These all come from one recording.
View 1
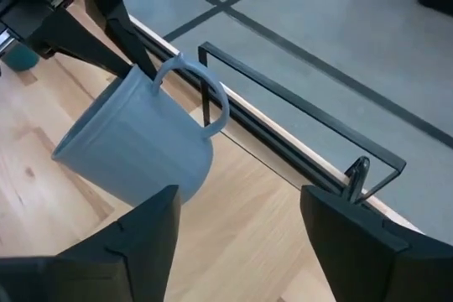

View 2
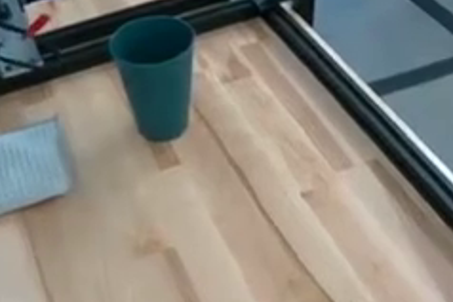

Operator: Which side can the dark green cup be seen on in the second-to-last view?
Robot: left
